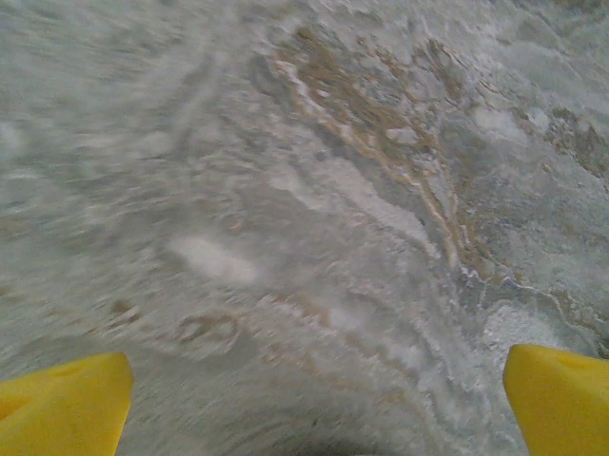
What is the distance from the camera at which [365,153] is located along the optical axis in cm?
15.8

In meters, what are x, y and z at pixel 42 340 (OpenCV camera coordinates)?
(-0.081, 0.034, 0.112)

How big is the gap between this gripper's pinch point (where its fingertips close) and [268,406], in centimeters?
5.9

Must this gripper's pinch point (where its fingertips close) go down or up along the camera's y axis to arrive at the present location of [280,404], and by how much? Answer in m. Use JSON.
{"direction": "down", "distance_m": 0.032}

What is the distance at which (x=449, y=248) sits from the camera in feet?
0.577

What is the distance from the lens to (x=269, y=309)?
140 millimetres

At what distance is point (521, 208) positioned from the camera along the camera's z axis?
0.196 meters

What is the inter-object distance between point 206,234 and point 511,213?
15.5 centimetres

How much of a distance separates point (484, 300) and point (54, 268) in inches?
7.14

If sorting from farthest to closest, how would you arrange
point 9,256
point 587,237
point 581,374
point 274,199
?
point 587,237
point 274,199
point 9,256
point 581,374

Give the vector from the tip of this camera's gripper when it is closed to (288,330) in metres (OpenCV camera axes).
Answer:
(-0.009, 0.004, 0.050)

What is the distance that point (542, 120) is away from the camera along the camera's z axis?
20.4 centimetres

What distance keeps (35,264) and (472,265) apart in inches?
6.96

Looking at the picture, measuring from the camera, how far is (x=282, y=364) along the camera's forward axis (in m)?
0.142

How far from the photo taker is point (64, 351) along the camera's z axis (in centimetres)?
11.4

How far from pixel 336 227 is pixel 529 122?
0.431 ft

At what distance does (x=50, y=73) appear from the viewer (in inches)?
4.48

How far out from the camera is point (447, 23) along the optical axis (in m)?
0.178

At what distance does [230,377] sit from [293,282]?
0.135 feet

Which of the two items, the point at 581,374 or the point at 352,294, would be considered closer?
the point at 581,374

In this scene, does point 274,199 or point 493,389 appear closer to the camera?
point 274,199

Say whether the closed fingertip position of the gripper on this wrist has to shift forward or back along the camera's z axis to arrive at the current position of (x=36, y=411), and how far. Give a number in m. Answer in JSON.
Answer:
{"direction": "back", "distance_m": 0.028}

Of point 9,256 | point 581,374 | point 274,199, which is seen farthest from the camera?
point 274,199

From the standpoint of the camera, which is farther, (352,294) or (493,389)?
(493,389)

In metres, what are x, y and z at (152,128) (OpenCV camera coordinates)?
(-0.053, -0.034, 0.125)

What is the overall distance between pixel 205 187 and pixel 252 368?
0.068m

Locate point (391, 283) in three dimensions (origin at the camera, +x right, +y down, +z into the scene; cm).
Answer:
(3.6, 2.4, 16.2)
